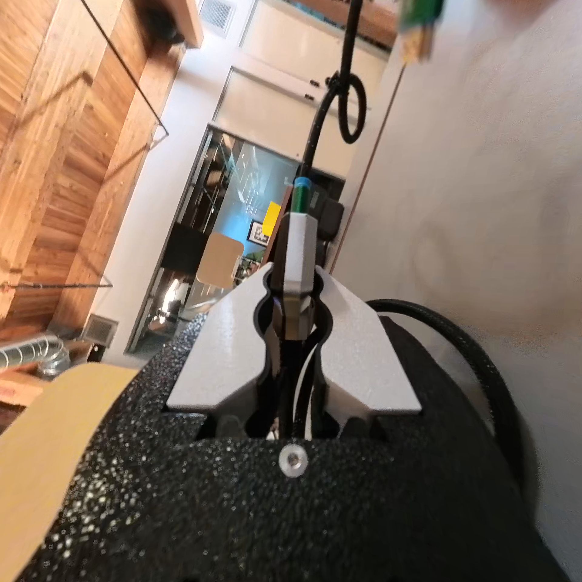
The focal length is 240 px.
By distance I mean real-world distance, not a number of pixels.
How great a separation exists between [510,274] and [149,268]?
4.207 metres

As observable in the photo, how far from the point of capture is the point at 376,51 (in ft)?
13.205

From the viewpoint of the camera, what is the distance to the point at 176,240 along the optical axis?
1464 millimetres

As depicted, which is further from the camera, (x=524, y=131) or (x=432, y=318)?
(x=524, y=131)

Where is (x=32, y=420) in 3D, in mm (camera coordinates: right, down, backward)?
(-383, 192, -362)

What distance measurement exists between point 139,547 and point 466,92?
30.2 centimetres

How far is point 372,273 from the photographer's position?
9.85 inches

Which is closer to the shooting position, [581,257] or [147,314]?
[581,257]

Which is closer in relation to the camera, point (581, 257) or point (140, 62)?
point (581, 257)

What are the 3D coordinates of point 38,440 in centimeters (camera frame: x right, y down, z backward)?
(-35.5, 21.1, -34.3)

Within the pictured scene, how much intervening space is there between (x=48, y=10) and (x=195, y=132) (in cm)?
167.2

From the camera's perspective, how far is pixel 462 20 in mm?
249

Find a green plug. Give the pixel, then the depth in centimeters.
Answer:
[301, 198], 14.4 centimeters

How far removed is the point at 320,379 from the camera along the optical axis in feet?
0.234

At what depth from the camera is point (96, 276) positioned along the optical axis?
11.476 ft

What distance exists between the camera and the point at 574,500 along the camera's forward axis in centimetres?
6.7

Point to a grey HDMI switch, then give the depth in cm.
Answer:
(296, 267), 10.4 cm

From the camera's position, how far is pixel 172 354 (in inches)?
3.04

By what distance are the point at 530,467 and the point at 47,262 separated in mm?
4334
